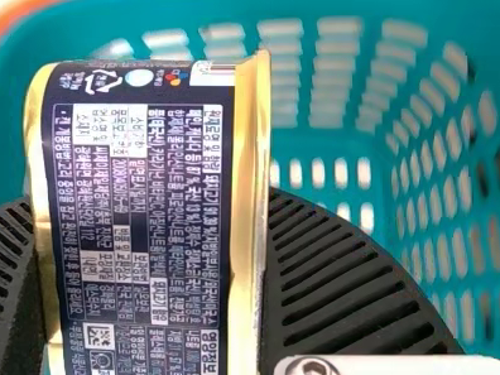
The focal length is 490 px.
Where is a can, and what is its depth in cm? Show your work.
Location: (147, 152)
Edges: (37, 251), (264, 251)
Apparent size = 264 − 37 = 227 px
Actual size ≈ 4.8 cm
Distance from the camera = focal length × actual size ÷ apparent size = 490 × 4.8 ÷ 227 = 10.4 cm
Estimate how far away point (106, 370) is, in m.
0.111
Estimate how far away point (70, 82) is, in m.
0.098
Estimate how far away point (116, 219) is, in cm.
10.1
